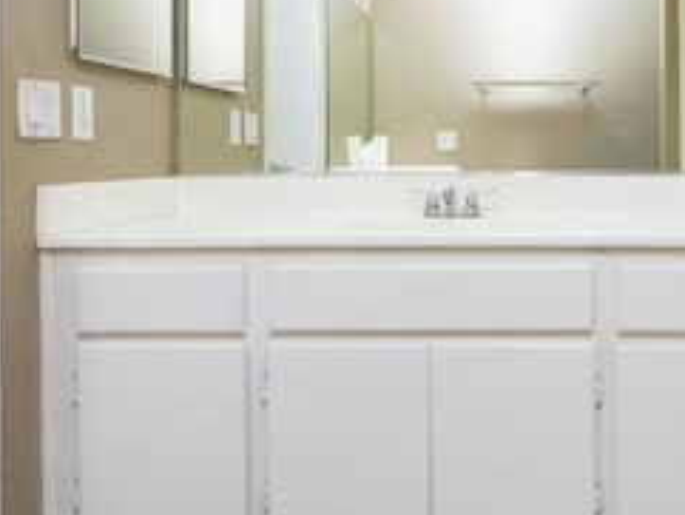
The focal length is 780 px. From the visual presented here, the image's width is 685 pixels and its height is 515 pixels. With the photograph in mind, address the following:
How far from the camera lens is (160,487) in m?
1.83

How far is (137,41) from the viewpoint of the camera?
2.03 meters

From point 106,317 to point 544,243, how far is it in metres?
0.93

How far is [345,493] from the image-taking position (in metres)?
1.75

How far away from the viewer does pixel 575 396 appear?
1.61 meters

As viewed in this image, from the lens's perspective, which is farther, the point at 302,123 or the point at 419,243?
the point at 302,123

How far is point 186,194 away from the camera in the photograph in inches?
89.6

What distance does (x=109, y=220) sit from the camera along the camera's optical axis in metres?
1.98

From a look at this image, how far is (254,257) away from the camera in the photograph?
1.74 m

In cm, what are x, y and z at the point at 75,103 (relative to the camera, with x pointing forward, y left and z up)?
(184, 56, 34)

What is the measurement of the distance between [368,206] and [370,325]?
572 millimetres

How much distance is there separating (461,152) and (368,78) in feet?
1.08

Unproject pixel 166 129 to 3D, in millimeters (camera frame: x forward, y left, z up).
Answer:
(2233, 449, 355)

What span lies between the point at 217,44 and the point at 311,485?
3.91ft

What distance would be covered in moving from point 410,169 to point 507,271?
0.63 m

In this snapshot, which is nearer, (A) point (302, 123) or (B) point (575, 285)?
(B) point (575, 285)

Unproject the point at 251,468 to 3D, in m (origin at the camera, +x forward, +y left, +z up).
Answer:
(1.78, 0.17, -0.43)

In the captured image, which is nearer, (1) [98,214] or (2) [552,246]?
(2) [552,246]

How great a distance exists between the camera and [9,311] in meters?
1.73

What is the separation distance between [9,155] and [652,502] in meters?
1.46

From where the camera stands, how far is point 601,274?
159cm
